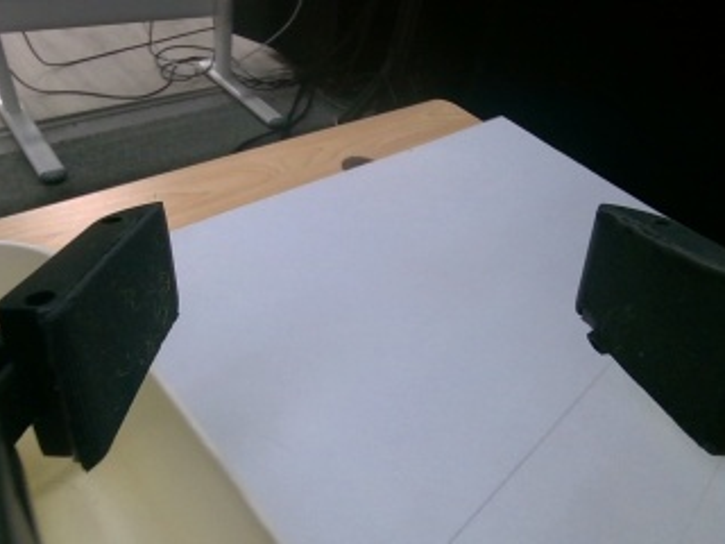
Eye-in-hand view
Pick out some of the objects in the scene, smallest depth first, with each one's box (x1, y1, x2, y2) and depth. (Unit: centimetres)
black cable: [9, 23, 213, 102]; 200.8 cm
black cable: [233, 86, 315, 152]; 205.5 cm

